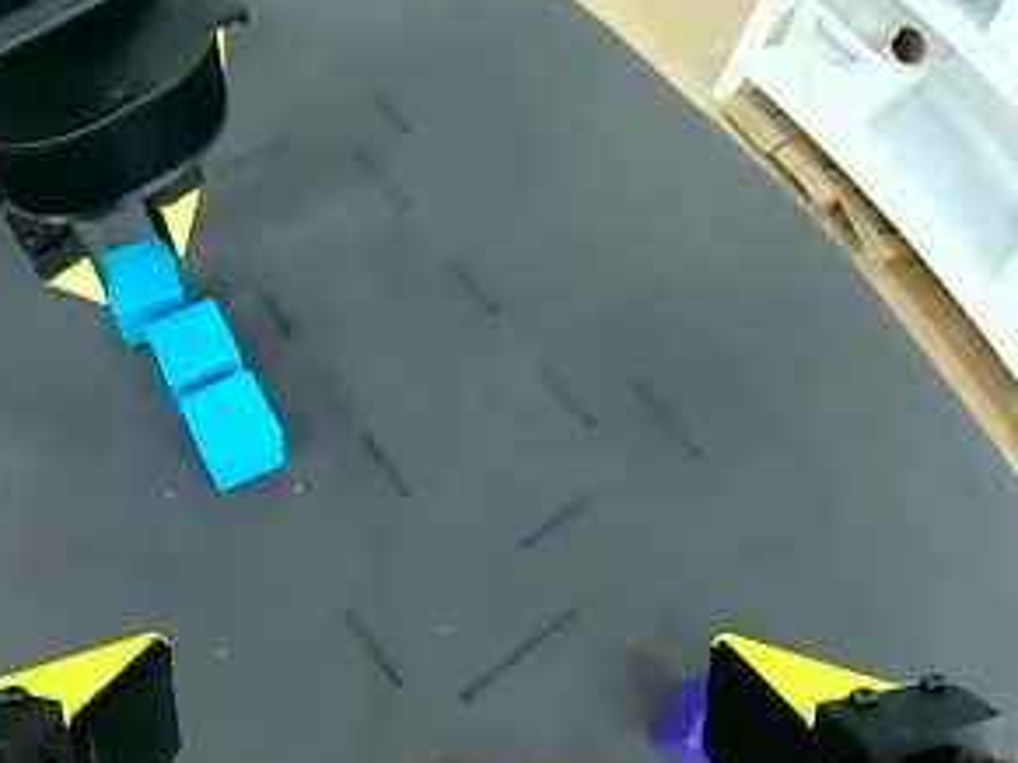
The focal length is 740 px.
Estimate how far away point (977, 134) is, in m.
1.430
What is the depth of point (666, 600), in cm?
28.4
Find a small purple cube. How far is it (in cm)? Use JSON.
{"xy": [680, 736], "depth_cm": 24.2}
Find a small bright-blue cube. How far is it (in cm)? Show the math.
Location: (229, 414)
Endpoints: (214, 381), (256, 477)
Span in the image = √((256 - 214)² + (477 - 381)²) = 105 px
Actual span ≈ 3.9 cm
Depth = focal length × actual span / span in the image = 740 × 3.9 / 105 = 27.5 cm
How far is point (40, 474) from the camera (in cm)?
26.4
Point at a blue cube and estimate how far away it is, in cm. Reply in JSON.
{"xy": [190, 344], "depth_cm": 27.1}
